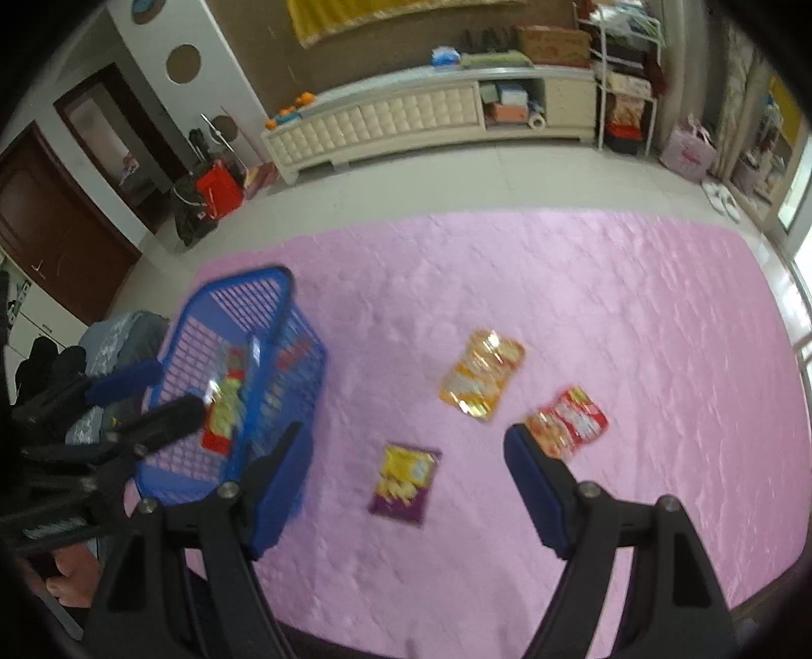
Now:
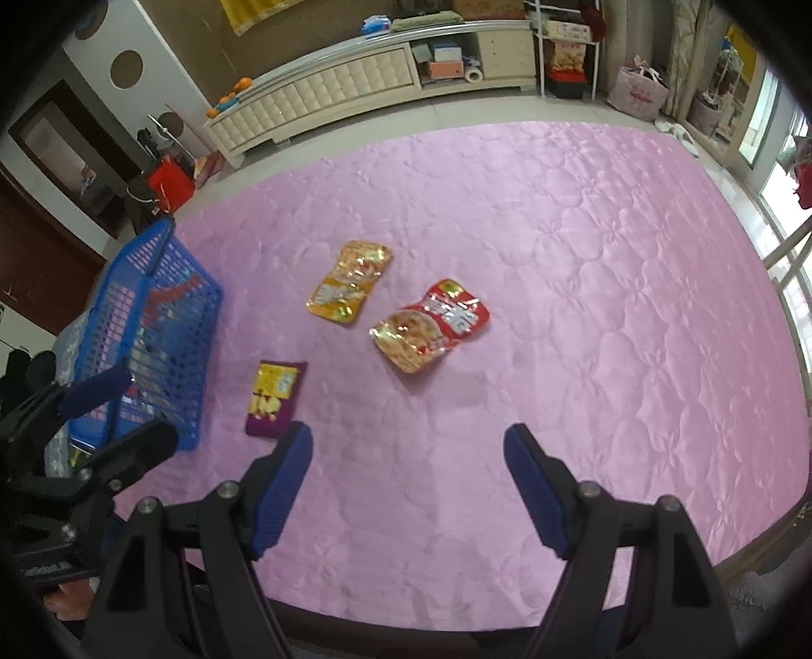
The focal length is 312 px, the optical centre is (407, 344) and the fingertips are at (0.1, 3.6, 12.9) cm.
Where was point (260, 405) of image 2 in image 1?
[390, 488]
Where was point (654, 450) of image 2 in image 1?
[701, 528]
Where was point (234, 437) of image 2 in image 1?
[352, 513]
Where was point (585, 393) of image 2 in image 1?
[664, 487]
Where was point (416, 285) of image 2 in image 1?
[547, 387]
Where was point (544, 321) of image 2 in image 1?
[643, 429]
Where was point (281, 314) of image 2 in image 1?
[407, 395]
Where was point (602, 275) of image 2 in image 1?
[685, 388]
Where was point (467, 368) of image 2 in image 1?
[587, 469]
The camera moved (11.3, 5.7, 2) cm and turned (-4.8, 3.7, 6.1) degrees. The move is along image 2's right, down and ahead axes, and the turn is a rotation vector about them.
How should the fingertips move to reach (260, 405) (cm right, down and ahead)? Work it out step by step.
Match in image 1: (390, 488)
Lens distortion: too large to triangulate
Estimated depth ≈ 25.9 cm
Right of the camera ≈ -13.5 cm
Down from the camera ≈ 5.6 cm
Offset = (right, down, depth) - fingertips = (-13.5, 5.6, 25.9) - (0.1, 3.6, 12.9) = (-13.6, 2.0, 13.0) cm
Between the fingers? no
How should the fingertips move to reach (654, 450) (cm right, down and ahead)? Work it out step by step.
Match in image 1: (701, 528)
Lens distortion: too large to triangulate
Estimated depth ≈ 16.8 cm
Right of the camera ≈ 18.5 cm
Down from the camera ≈ 8.0 cm
Offset = (right, down, depth) - fingertips = (18.5, 8.0, 16.8) - (0.1, 3.6, 12.9) = (18.4, 4.4, 3.9) cm
Between the fingers? no
